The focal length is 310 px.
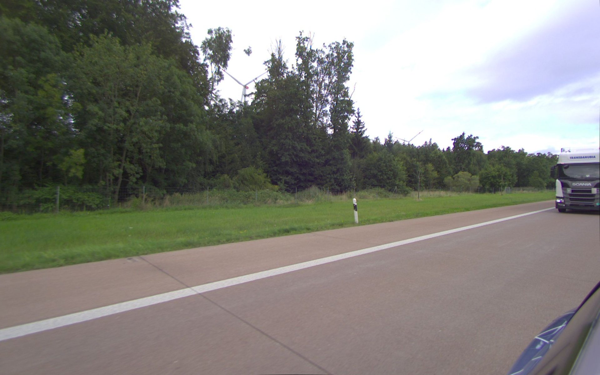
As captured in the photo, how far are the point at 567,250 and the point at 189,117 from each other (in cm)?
2706

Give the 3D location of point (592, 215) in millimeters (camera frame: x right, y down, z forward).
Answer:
(14886, 1544, 15563)

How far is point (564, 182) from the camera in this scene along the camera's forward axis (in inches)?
717

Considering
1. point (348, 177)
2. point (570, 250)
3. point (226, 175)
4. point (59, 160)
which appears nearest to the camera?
point (570, 250)

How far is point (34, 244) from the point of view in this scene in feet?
35.3

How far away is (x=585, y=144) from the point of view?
18.9 m

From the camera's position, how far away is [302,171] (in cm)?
4993

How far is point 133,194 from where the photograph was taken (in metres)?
26.4

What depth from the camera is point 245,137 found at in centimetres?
5091

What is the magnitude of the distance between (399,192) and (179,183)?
127ft

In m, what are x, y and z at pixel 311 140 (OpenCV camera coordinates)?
(2.53, -6.65, 49.45)

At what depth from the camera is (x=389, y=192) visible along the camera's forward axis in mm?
52426

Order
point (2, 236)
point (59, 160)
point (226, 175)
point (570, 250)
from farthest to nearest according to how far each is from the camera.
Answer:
point (226, 175) → point (59, 160) → point (2, 236) → point (570, 250)

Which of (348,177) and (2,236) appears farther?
(348,177)

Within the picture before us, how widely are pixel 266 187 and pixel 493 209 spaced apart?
2628cm

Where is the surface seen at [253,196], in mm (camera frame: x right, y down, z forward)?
(-4709, 1305, 34077)

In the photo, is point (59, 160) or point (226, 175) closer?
point (59, 160)

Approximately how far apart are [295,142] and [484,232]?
37.8m

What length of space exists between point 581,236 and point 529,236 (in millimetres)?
1514

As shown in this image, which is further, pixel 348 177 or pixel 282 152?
pixel 348 177

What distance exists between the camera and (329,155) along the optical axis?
52.2 metres

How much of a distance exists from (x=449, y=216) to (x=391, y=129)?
56625 mm

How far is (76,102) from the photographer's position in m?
21.2
